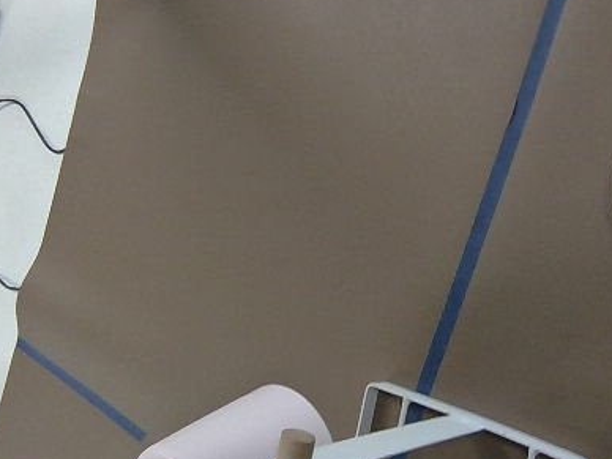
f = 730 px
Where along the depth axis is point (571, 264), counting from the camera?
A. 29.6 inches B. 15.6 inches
B.
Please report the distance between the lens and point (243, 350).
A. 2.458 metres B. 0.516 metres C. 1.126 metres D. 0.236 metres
B.
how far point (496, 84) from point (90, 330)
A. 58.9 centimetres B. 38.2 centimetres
B.
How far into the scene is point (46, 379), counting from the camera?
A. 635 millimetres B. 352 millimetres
A.
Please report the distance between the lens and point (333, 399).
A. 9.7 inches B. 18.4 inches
B.
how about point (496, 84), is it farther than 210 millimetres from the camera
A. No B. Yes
B.
